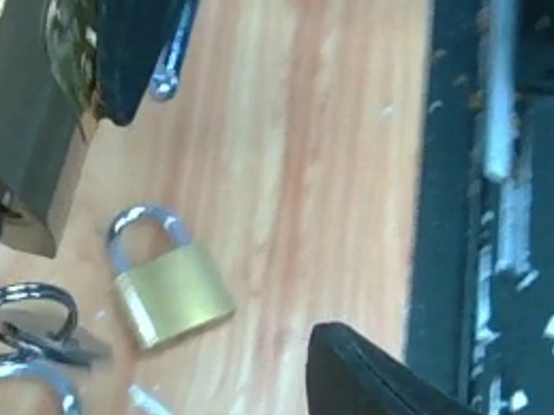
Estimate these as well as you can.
1. Quick one: point (505,182) or point (99,93), which is farther out from the camera?
point (505,182)
2. Quick one: point (403,262) or point (18,13), which is farther out from the camera?
point (403,262)
3. Tell me how far into the scene point (86,300) sits, measured from the camera.
45 cm
4. depth from camera for point (189,197)
48 cm
5. How far from the camera would you say point (469,172) is?
50 cm
